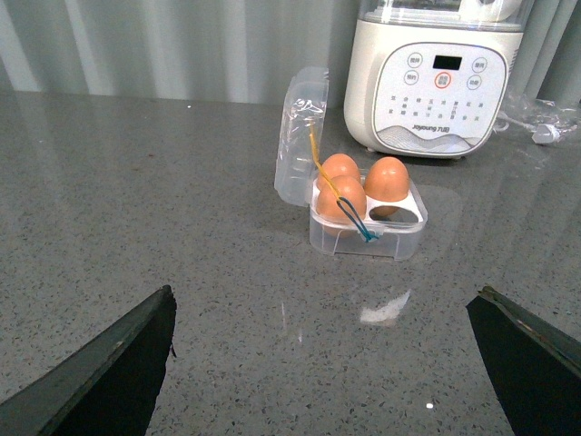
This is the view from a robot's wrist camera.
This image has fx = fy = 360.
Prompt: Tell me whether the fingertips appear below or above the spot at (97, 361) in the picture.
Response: Above

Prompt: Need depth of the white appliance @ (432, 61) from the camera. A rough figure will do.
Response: Around 42 centimetres

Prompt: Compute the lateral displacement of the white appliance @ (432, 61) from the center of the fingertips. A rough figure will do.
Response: Right: 16 centimetres

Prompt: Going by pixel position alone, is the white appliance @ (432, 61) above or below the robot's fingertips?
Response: Above

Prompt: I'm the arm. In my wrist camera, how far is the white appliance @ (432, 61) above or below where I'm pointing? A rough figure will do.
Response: Up: 2 centimetres

